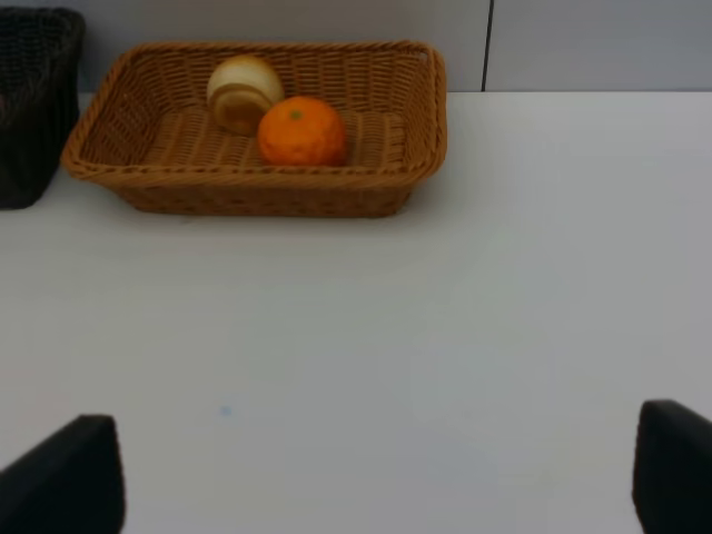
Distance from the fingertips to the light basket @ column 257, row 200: four hundred twenty millimetres.
